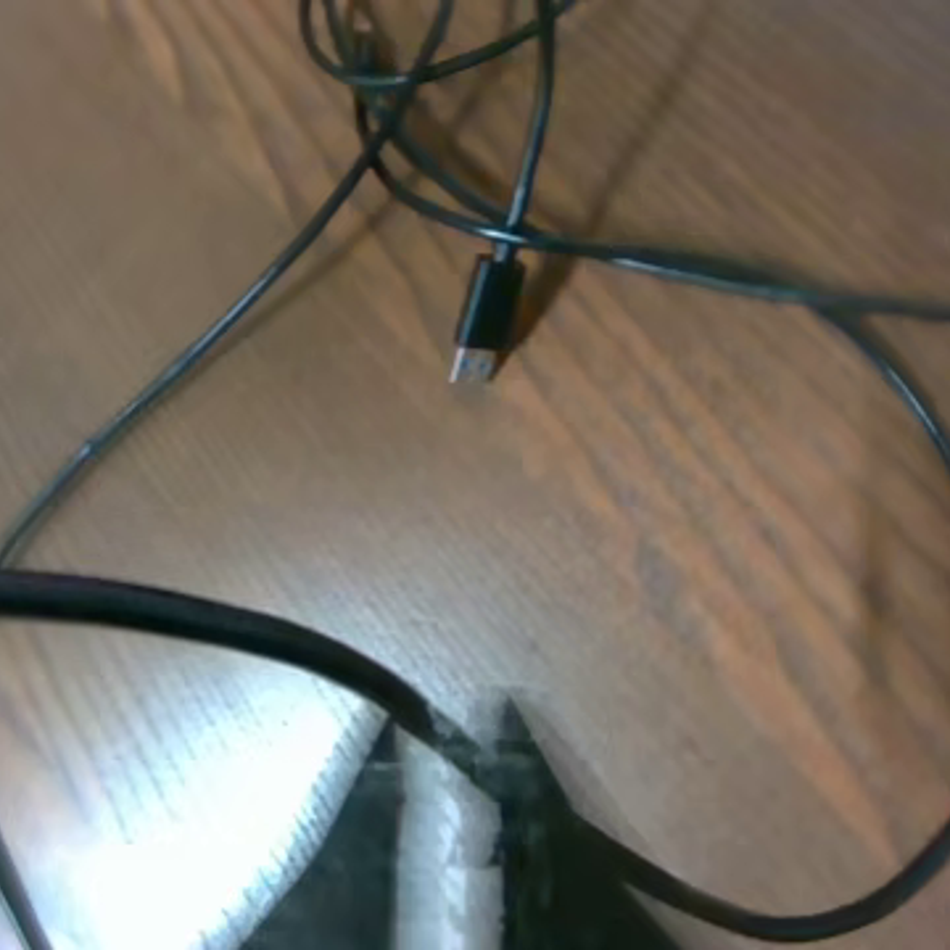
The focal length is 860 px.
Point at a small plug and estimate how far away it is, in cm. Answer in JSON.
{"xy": [500, 275], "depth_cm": 25.9}
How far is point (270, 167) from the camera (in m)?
0.308
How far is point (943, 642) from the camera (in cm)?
21.6
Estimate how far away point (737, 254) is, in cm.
25.3
